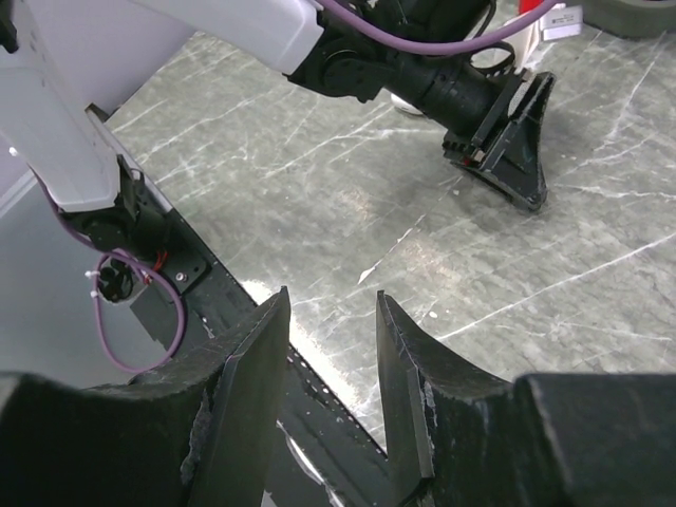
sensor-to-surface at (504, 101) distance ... 35.8 centimeters
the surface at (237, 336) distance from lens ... 10.3 centimeters
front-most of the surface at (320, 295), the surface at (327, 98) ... the surface at (320, 295)
